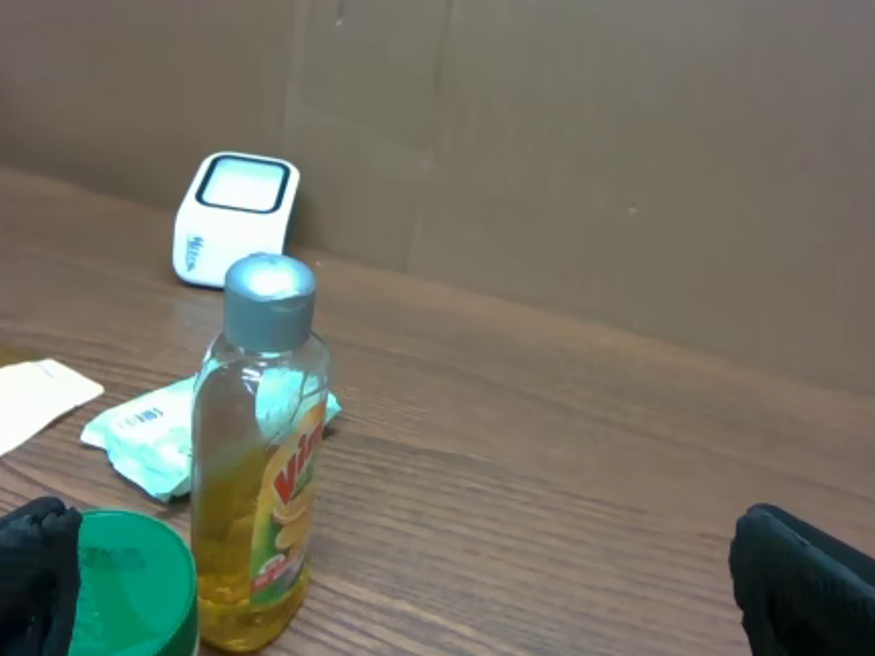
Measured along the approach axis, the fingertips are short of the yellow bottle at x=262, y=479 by 11 cm.
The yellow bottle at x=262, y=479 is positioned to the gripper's left.
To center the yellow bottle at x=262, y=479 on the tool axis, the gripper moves 6 cm to the left and 9 cm down.
